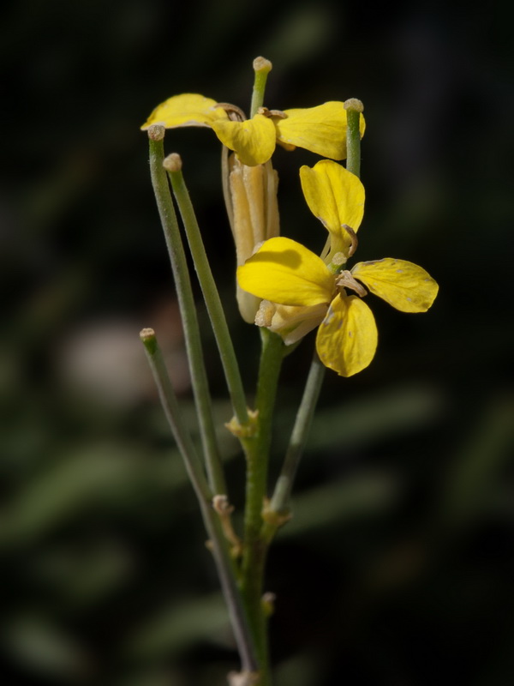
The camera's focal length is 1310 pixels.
- the flower cluster near (285, 261) depth value: 127 millimeters
- the drooping yellow petal near (287, 274) depth estimate: 127 millimeters
